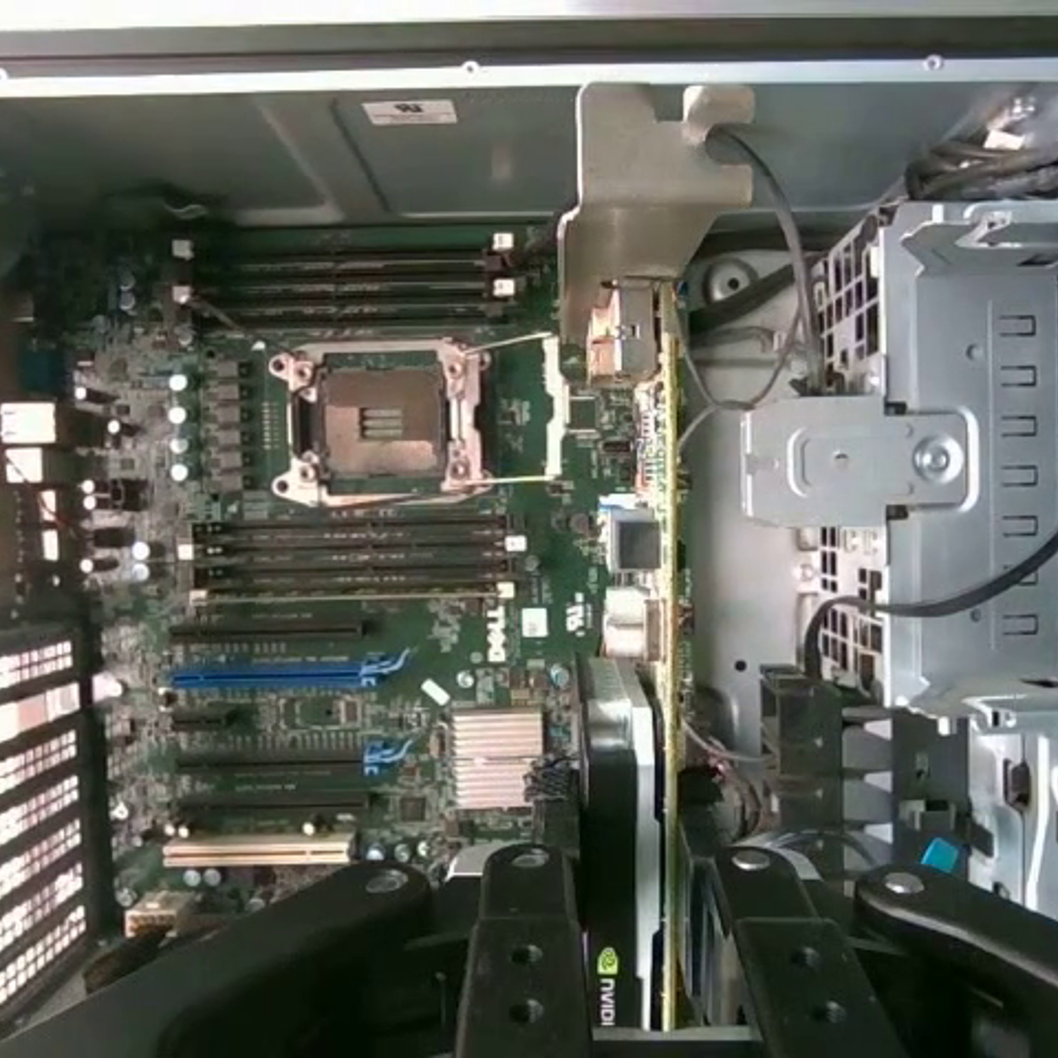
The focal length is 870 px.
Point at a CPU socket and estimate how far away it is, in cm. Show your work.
Position in the image: (382, 424)
Opposite edges: (289, 425), (474, 418)
Size in pixels = √((474 − 289)² + (425 − 418)²) = 185 px
True size ≈ 8.6 cm
Distance = focal length × true size ÷ size in pixels = 870 × 8.6 ÷ 185 = 40.4 cm
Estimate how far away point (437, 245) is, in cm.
40.0
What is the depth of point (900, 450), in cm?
32.9
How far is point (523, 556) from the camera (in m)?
0.404
